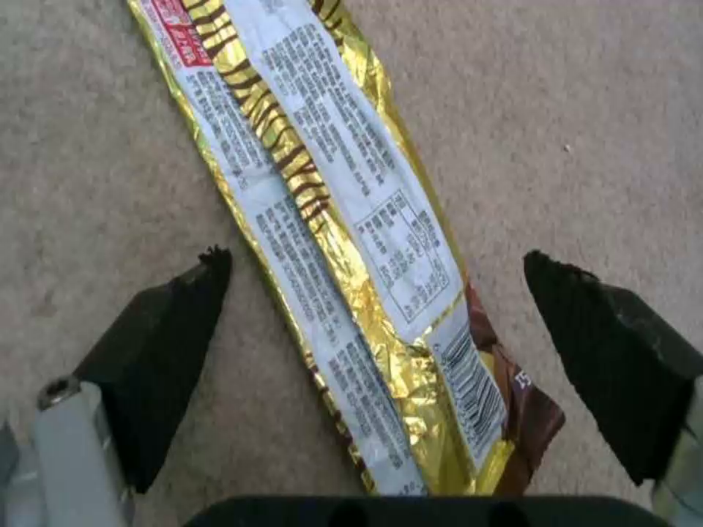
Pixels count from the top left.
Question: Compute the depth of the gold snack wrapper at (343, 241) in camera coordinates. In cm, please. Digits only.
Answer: 11.8

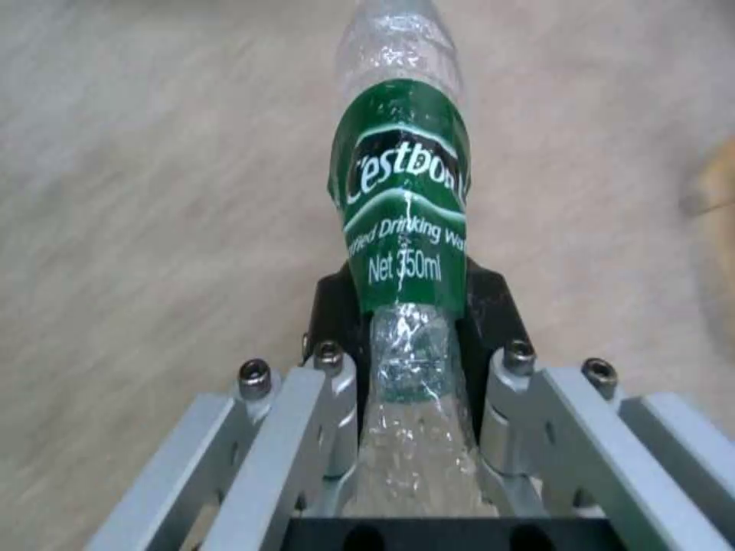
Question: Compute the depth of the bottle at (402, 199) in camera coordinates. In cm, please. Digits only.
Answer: 10.2

